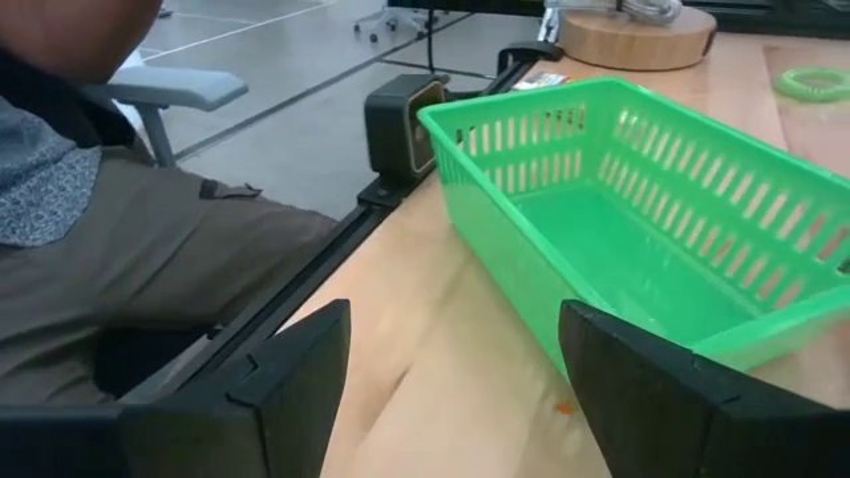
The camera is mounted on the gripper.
please estimate depth for the green basket at <624, 226>
Report lengths in cm. Use a full sentence.
Answer: The estimated depth of the green basket at <624, 226> from the camera is 21.9 centimeters.
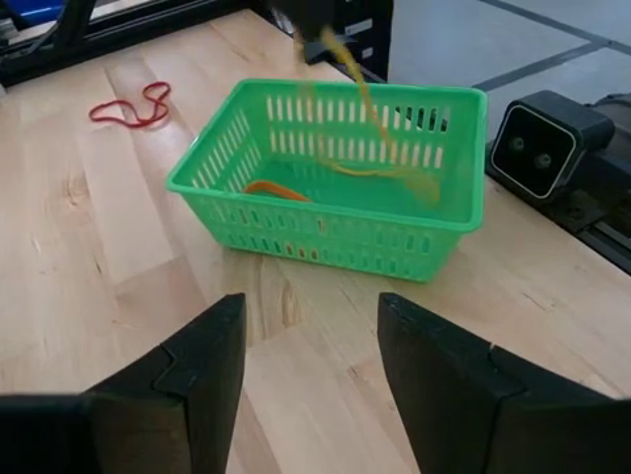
please estimate depth for the green slotted basket at <338, 225>
Report lengths in cm. Use a full sentence.
Answer: The estimated depth of the green slotted basket at <338, 225> from the camera is 20.1 centimeters.
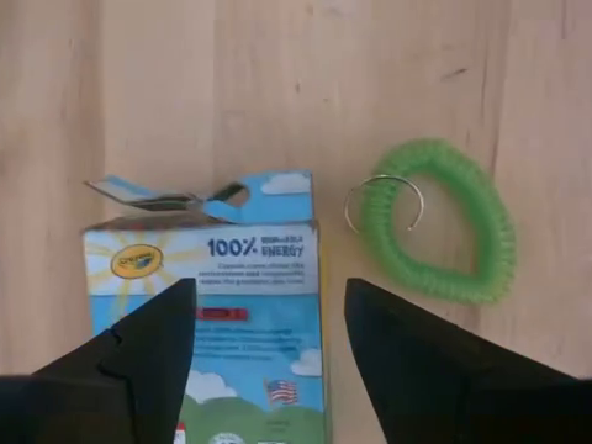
please estimate depth for the blue-white crayon packet at <206, 321>
Report lengths in cm. Use a full sentence.
Answer: The estimated depth of the blue-white crayon packet at <206, 321> from the camera is 11.2 centimeters.
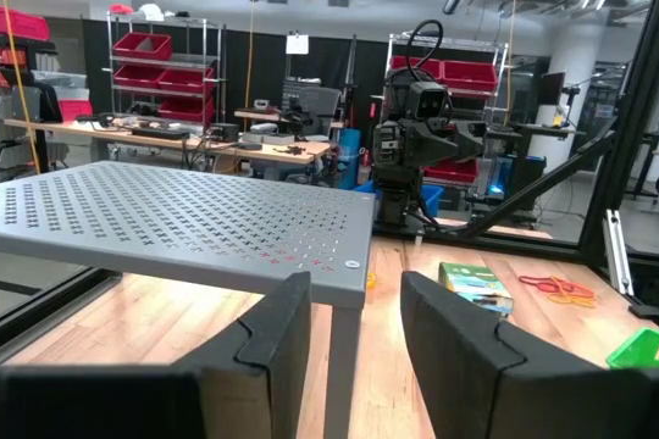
please estimate depth for the grey box at <172, 220>
Report lengths in cm. Use a full sentence.
Answer: The estimated depth of the grey box at <172, 220> from the camera is 29.1 centimeters.
